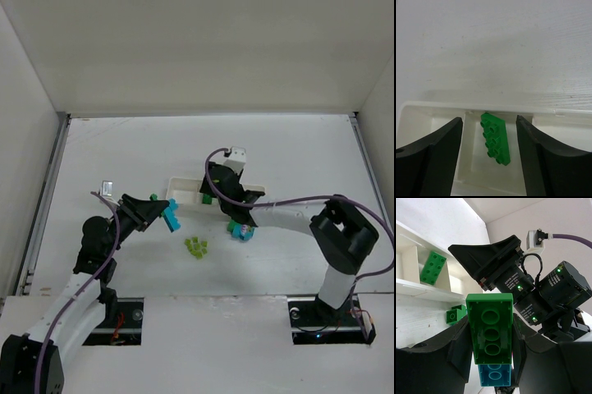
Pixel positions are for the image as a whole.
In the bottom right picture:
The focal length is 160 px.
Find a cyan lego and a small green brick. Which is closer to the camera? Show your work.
Cyan lego: at (495, 374), depth ≈ 15.3 cm
Small green brick: at (455, 315), depth ≈ 37.3 cm
Depths: 15.3 < 37.3
Answer: cyan lego
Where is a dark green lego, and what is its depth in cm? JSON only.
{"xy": [490, 335], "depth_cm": 12.5}
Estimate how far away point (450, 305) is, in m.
0.399
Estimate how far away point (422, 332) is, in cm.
30.1
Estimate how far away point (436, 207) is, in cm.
45.4
